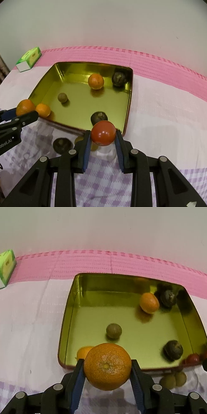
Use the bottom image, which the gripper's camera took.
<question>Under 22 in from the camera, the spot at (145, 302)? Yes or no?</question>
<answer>Yes.</answer>
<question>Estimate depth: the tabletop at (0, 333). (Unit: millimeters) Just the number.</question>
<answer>201</answer>
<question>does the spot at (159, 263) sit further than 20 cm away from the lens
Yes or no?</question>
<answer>Yes.</answer>
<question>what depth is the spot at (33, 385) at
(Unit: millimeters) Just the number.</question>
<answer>152</answer>
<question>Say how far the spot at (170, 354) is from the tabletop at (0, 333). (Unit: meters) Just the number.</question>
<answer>0.32</answer>
